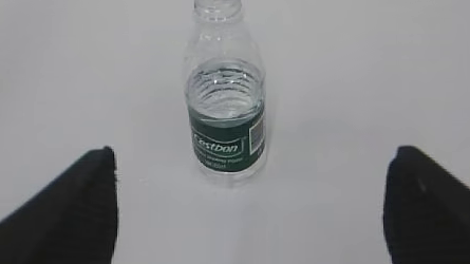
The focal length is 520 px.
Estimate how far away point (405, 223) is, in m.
0.104
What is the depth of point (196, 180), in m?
0.418
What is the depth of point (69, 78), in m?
0.504
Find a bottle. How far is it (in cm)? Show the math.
Position in the image: (225, 85)
Edge pixels: (184, 77), (265, 77)
Apparent size = 265 − 184 = 81 px
Actual size ≈ 5.7 cm
Distance = focal length × actual size ÷ apparent size = 520 × 5.7 ÷ 81 = 36.6 cm
